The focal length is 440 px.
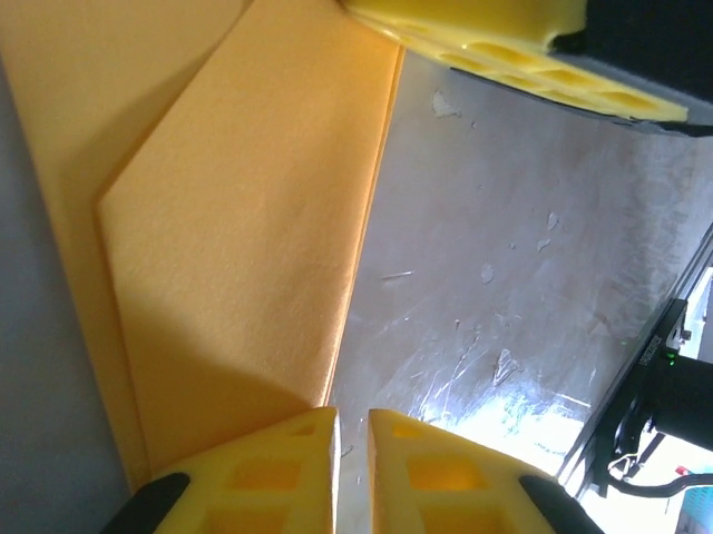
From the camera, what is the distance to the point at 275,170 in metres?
0.075

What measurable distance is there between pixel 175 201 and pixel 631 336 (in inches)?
12.67

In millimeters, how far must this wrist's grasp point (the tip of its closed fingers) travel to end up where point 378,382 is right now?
16

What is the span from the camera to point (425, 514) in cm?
5.6

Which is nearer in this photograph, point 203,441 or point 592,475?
point 203,441

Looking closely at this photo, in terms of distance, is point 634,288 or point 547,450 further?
point 634,288

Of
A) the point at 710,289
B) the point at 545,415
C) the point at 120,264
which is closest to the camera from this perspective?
the point at 120,264

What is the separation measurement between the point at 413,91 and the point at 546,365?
0.143 meters

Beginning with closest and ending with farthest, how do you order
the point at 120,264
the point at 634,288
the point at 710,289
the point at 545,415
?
the point at 120,264
the point at 545,415
the point at 634,288
the point at 710,289

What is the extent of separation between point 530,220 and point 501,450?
0.091m

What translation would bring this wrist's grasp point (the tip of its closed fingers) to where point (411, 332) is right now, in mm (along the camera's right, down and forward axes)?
(15, -19, 19)

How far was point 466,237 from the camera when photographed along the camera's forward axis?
12.3cm

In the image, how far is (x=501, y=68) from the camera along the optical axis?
75mm

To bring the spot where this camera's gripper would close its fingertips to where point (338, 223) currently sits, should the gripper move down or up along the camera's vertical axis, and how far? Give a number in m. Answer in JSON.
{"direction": "up", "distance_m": 0.044}

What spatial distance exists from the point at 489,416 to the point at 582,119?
0.117 m

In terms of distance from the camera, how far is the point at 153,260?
0.063 meters

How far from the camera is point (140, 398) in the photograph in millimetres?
66

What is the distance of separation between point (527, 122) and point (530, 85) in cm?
5.4

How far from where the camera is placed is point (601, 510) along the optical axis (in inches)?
13.07

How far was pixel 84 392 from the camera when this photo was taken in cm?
6.0

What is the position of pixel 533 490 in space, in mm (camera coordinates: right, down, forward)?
(25, 30, 60)

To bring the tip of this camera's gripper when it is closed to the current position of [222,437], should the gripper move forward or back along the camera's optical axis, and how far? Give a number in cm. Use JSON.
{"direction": "back", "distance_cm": 1.8}

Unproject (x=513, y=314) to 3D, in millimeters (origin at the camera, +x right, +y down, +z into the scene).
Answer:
(58, 15, 155)

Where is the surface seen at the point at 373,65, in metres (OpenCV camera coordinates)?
(0.005, -0.040, 0.086)

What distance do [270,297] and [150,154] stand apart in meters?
0.031

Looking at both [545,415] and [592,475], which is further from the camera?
[592,475]

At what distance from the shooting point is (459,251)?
4.77 inches
